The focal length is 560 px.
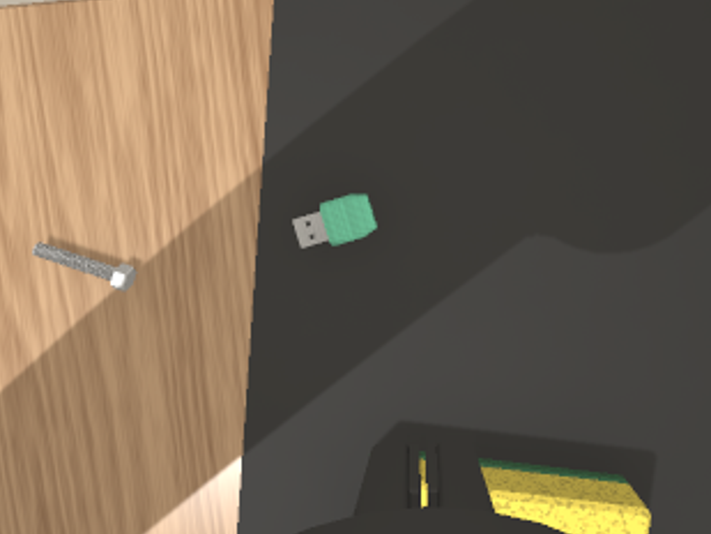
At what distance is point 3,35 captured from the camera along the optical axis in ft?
0.763

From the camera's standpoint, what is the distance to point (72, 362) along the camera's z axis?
250 mm

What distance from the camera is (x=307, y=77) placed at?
22.3cm

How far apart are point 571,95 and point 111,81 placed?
18.7cm

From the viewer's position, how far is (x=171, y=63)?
0.228 meters

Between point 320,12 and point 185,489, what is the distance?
0.205 m

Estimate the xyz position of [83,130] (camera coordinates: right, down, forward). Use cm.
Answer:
(-10.9, -5.7, 23.5)

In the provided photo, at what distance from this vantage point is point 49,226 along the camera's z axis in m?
0.242

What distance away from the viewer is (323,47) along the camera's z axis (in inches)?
8.68

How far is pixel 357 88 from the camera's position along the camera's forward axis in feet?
0.727

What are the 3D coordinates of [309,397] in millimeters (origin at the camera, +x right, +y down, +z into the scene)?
(-18, 53, 242)

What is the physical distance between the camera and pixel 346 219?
0.221m
